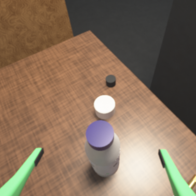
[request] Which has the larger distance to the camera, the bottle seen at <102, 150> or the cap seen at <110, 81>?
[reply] The cap.
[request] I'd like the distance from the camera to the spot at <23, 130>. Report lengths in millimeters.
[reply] 343 millimeters.
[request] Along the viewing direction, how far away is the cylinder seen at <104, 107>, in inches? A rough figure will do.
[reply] 13 inches.
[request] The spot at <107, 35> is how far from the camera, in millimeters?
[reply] 1730 millimeters.
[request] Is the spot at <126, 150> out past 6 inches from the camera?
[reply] Yes.
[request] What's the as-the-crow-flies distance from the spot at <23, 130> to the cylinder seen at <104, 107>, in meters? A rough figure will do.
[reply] 0.16 meters.
